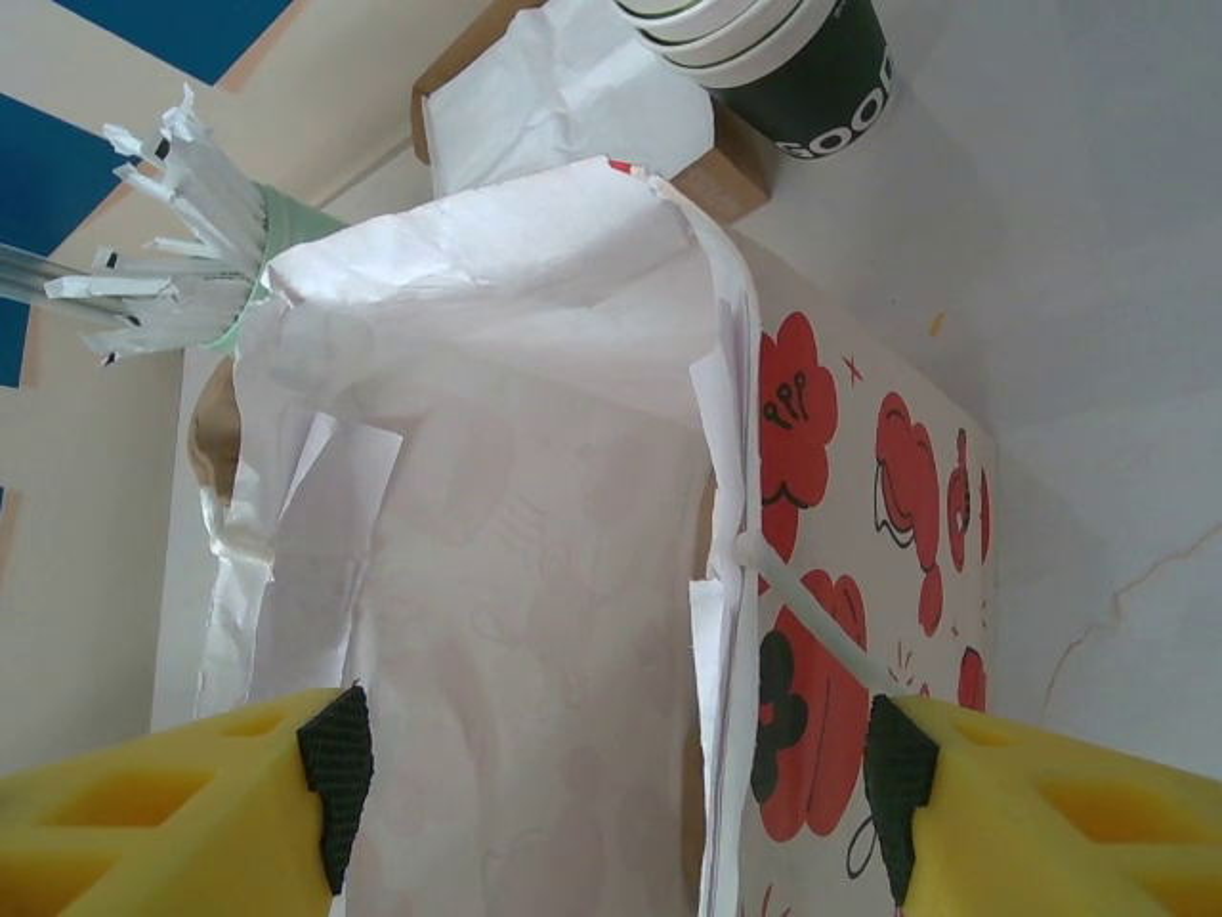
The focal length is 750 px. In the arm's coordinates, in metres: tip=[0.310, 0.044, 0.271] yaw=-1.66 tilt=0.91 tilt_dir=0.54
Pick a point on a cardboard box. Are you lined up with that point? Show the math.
Cardboard box: at (728, 182)
Going straight down, the gripper lands at: (724, 710)
Offset right in the picture ≈ -0.101 m
Offset up in the picture ≈ 0.237 m
Picture right, in the arm's axes = (cos(yaw), sin(yaw)) = (cos(-1.66), sin(-1.66)) = (-0.089, -0.996)
Picture up, in the arm's axes = (-sin(yaw), cos(yaw)) = (0.996, -0.089)
Move = offset right × picture right + offset up × picture up = -0.101 × (-0.089, -0.996) + 0.237 × (0.996, -0.089) = (0.245, 0.080) m
Target = tip + move = (0.310, 0.044) + (0.245, 0.080) = (0.555, 0.124) m
Distance to move = √(0.245² + 0.080²) = 0.258 m
Lined up (within 0.02 m)? 0.258 ≥ 0.02, so no
